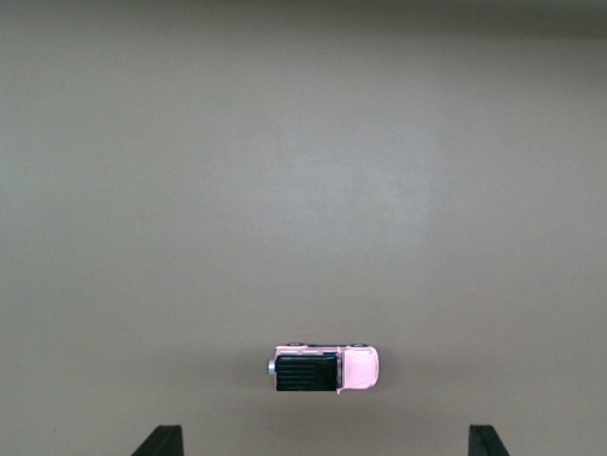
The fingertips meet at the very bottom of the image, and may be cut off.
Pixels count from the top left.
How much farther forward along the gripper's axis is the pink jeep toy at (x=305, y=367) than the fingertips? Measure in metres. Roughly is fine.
Approx. 0.39 metres.
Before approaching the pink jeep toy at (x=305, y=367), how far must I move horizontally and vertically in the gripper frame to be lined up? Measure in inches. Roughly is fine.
You'd move 2 inches to the left and 4 inches down.
